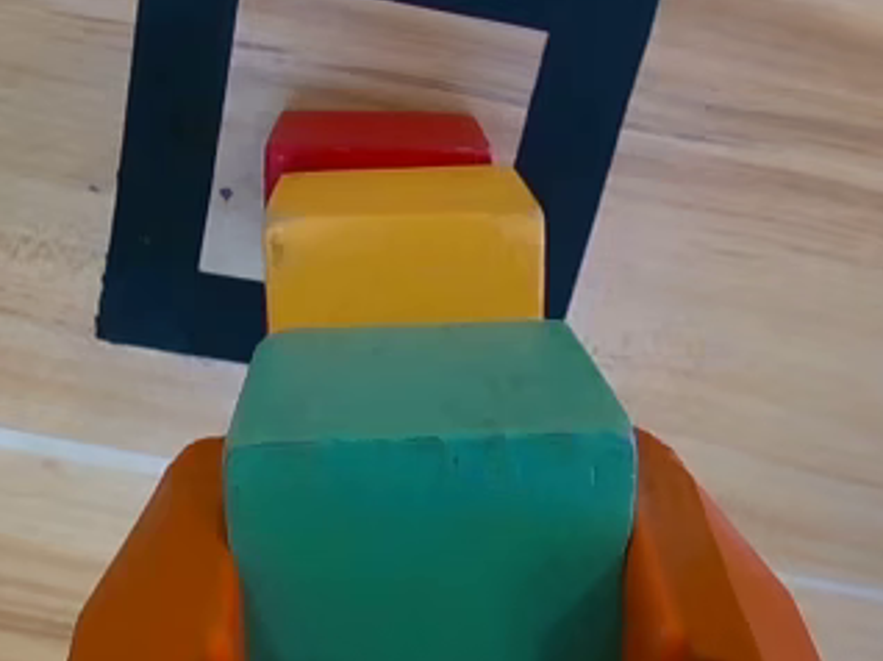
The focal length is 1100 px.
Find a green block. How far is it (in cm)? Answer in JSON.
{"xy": [426, 476], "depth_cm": 10.9}
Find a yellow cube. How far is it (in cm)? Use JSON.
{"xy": [370, 245], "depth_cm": 15.5}
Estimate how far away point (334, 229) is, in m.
0.155
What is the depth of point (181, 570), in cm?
10.9
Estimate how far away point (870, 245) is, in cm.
23.5
